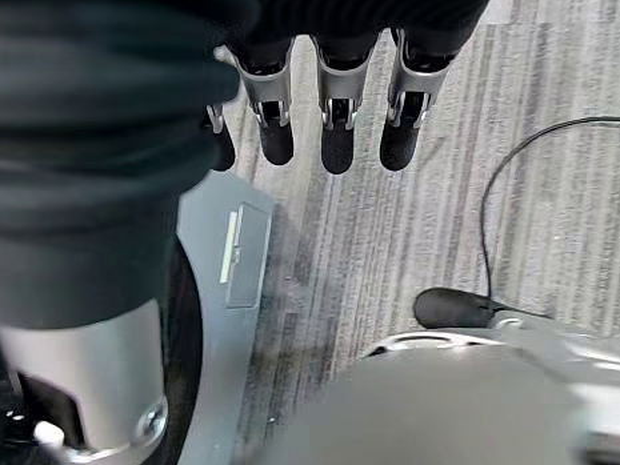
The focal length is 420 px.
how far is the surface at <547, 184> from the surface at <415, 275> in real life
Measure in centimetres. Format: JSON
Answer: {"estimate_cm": 22.9}
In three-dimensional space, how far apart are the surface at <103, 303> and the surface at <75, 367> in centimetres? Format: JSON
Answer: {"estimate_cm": 1.2}
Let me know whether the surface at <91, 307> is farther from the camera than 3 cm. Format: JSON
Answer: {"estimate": true}
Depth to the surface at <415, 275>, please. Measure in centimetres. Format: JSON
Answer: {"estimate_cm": 62.9}
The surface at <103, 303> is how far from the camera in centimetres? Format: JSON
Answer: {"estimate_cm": 6.3}
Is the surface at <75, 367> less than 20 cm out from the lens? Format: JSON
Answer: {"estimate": true}
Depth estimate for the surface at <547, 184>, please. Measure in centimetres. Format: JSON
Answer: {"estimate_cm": 62.3}
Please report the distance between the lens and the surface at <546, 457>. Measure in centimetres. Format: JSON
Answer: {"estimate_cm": 9.7}
